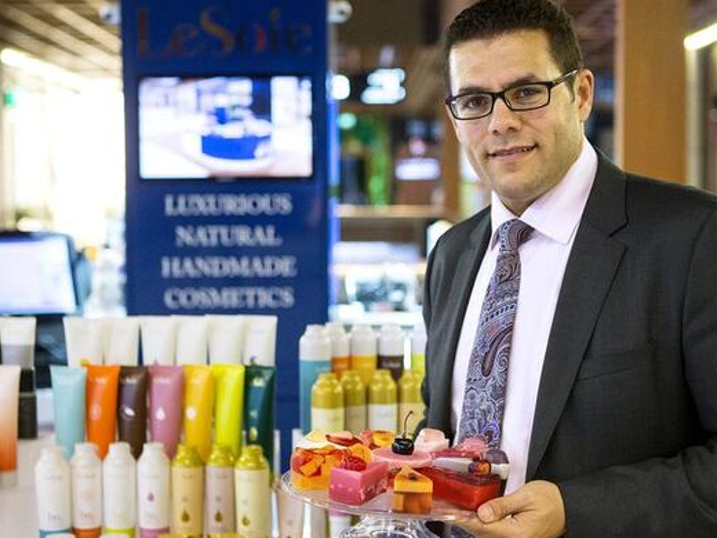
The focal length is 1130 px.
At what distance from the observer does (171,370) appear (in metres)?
2.45

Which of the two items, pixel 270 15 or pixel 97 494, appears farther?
pixel 270 15

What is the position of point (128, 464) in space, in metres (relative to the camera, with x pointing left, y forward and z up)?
(0.48, 2.34, -0.41)

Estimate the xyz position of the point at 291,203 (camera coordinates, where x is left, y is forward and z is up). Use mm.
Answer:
(287, 4824, 280)

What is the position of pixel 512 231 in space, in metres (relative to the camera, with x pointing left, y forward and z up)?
(-0.23, 1.69, 0.06)

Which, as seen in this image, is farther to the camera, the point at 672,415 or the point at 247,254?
the point at 247,254

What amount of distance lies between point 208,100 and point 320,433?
3.17 meters

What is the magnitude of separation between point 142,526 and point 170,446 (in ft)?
0.61

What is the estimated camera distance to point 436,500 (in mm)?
1514

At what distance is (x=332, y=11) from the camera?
5.63 metres

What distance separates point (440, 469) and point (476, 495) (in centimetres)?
8

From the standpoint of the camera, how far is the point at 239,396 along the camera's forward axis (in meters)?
2.43

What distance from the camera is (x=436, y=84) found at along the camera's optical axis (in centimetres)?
2477

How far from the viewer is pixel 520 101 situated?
157 centimetres

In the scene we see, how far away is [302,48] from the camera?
477 centimetres

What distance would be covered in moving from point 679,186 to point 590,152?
0.16 m

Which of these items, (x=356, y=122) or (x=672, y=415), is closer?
(x=672, y=415)

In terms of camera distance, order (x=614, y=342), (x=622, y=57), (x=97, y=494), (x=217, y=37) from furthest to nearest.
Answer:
(x=622, y=57) → (x=217, y=37) → (x=97, y=494) → (x=614, y=342)

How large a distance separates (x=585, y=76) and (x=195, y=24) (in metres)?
3.41

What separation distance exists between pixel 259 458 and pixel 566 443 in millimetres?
967

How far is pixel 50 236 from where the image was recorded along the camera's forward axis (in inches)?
181

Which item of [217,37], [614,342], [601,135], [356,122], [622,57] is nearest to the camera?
[614,342]

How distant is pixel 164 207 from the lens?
15.9ft
